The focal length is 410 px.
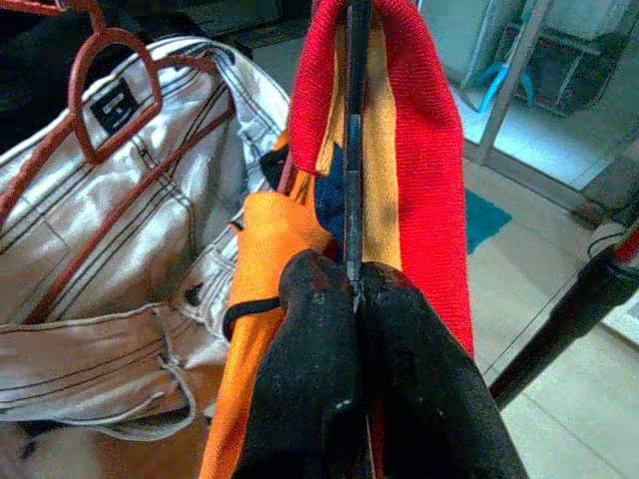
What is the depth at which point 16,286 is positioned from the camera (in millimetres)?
233

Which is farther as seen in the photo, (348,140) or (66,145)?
(66,145)

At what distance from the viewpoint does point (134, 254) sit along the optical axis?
27.9 cm

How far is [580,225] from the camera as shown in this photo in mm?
1229

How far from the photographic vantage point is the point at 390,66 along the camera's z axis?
119 millimetres

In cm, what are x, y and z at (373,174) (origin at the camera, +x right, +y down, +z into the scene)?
(1.7, -1.8, 12.1)

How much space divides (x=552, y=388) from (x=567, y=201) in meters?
0.64

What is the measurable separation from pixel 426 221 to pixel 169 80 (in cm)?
24.6

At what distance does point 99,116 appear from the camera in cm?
25.5

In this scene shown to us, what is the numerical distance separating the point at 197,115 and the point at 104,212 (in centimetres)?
10.2

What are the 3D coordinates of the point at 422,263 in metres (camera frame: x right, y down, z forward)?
(0.031, 0.009, 0.121)

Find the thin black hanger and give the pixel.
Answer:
[354, 150]

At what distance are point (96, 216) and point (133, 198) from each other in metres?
0.03

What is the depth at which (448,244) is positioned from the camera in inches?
4.81

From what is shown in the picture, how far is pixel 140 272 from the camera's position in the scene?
0.28m

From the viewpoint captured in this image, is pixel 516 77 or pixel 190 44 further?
pixel 516 77

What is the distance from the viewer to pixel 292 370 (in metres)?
0.06

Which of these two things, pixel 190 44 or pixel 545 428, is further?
pixel 545 428

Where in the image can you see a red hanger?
(105,100)
